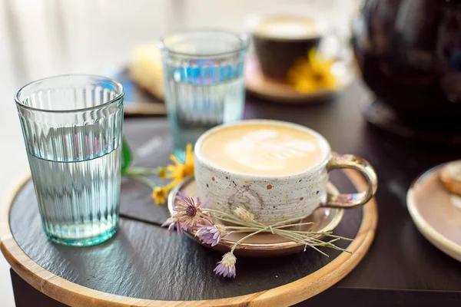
Which is farther out, the blue drinking glass at pixel <202, 82> or the ribbed drinking glass at pixel <74, 153>?
=> the blue drinking glass
For this image, determine the depth of the dark coffee cup in background at pixel <283, 42>.
=> around 929 millimeters
Guess how far the cup rim at pixel <261, 122> is from the lens.
=> around 685 millimeters
What is the depth value of the spot at pixel <60, 101>?
=> around 657 millimeters
